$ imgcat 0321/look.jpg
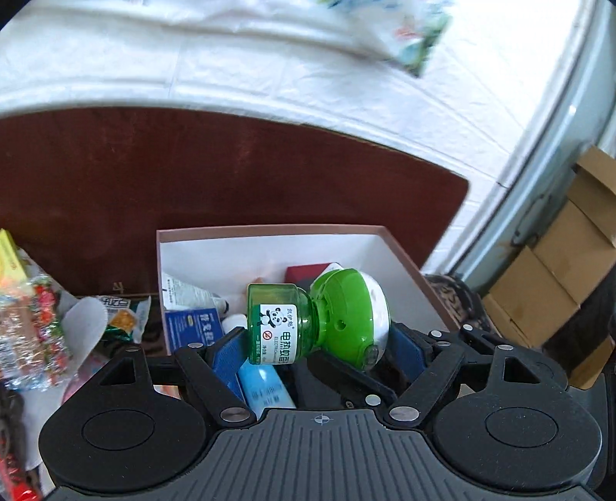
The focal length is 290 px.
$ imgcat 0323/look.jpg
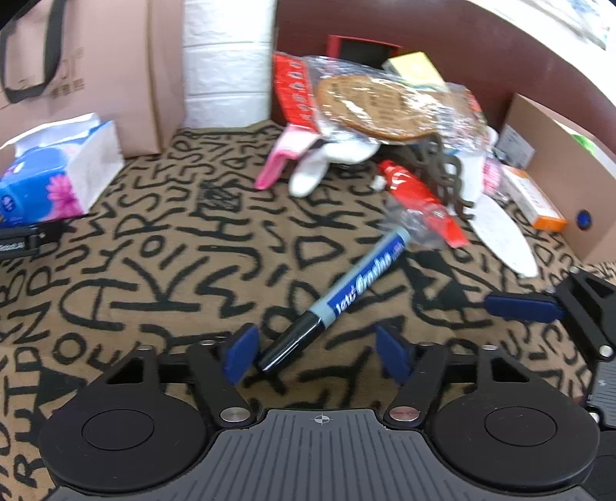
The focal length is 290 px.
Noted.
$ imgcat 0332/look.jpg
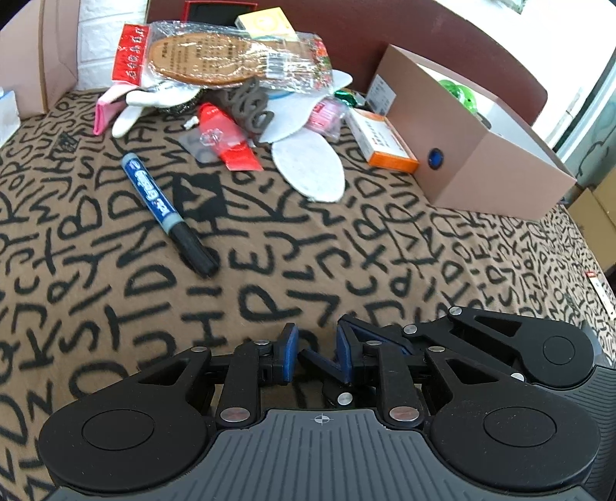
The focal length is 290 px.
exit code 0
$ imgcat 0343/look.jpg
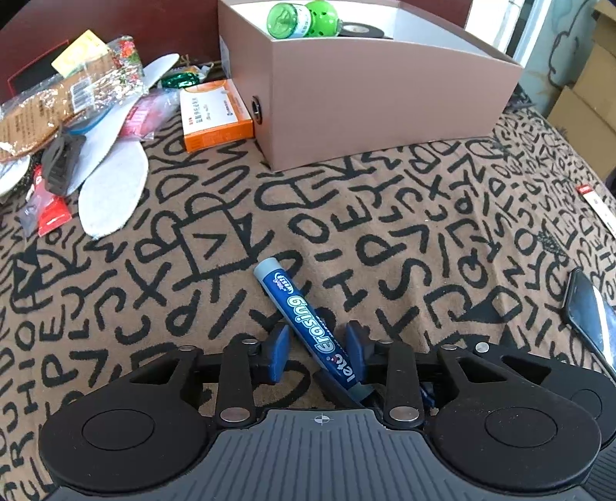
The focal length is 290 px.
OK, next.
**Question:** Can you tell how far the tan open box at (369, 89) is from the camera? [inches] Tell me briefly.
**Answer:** I'd estimate 7 inches.

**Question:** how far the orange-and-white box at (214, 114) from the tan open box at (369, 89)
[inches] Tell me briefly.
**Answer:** roughly 6 inches

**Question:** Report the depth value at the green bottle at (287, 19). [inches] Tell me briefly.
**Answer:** About 9 inches.

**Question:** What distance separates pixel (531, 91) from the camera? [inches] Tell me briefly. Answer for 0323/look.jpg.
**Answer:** Somewhere near 13 inches.

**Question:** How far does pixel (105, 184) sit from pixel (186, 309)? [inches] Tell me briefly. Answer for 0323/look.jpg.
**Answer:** My estimate is 7 inches.

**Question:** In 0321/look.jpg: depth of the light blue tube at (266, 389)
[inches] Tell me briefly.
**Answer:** That's 9 inches.

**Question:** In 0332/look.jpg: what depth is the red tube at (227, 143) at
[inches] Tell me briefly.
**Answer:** Somewhere near 10 inches.

